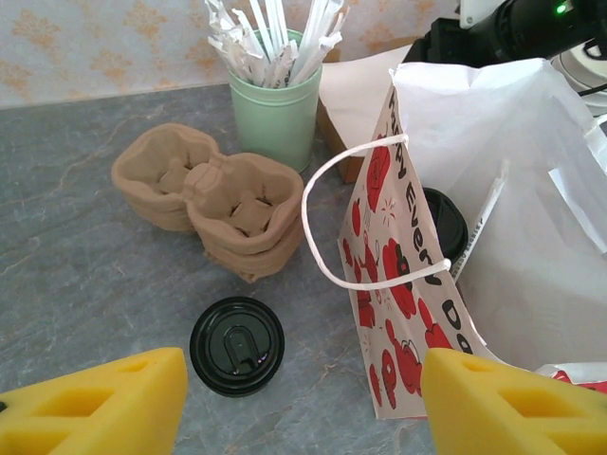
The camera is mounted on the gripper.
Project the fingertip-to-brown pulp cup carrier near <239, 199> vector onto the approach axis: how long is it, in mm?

Around 321 millimeters to go.

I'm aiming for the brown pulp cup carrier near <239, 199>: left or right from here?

Left, as far as I can tell.

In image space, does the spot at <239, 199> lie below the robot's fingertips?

No.

